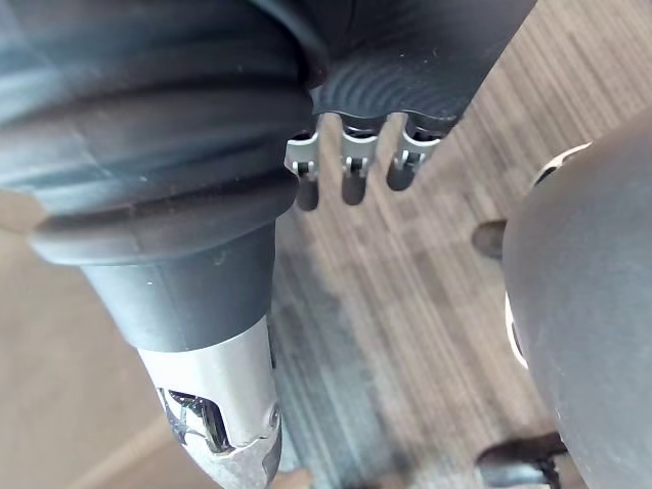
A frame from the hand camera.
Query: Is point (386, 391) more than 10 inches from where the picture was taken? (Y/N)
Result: Y
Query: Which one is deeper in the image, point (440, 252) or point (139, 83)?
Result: point (440, 252)
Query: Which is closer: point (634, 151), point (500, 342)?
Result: point (634, 151)
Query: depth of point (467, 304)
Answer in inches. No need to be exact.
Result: 21
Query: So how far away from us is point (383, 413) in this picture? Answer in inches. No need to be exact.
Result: 22
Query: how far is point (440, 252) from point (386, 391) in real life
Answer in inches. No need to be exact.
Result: 11
